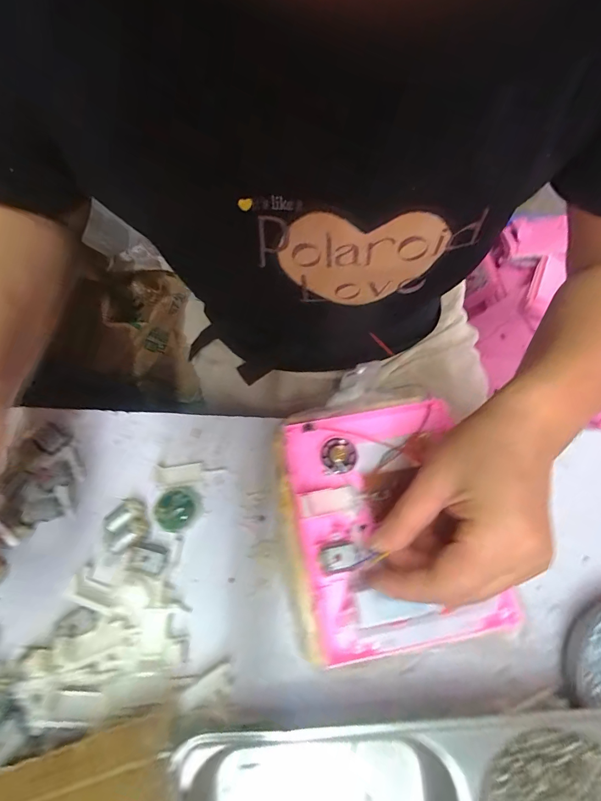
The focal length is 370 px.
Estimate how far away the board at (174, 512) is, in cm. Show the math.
Edges: (177, 487), (177, 532)
True size ~ 3.7 cm
Size in pixels = 532 - 487 = 45 px
Distance from the camera = focal length * true size / size in pixels = 370 * 3.7 / 45 = 30.4 cm
